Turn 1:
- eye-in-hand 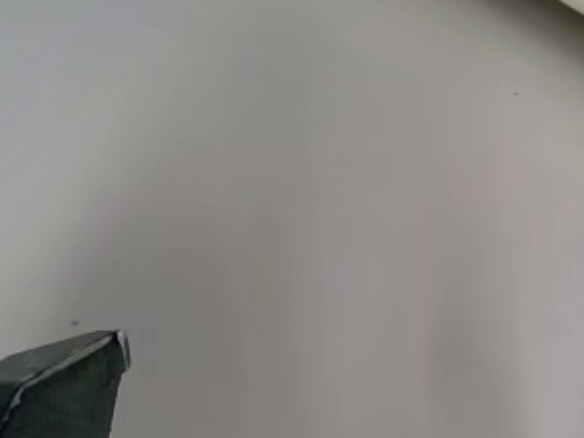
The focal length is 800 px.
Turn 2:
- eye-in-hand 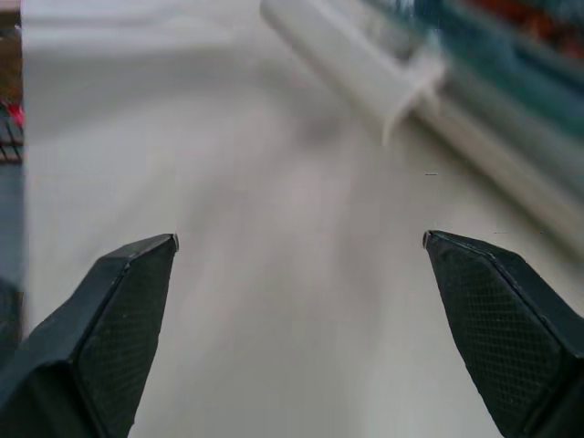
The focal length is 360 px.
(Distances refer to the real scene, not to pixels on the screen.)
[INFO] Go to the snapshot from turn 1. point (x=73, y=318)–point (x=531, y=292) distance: 4.6 inches.
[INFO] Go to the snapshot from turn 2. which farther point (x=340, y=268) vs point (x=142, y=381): Point (x=340, y=268).
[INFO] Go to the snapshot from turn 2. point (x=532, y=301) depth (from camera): 2.5 inches.
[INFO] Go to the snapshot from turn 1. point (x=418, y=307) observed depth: 7.9 inches.
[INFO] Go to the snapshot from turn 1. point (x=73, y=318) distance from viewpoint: 7.7 inches.
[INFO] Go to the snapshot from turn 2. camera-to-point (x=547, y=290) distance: 2.6 inches.
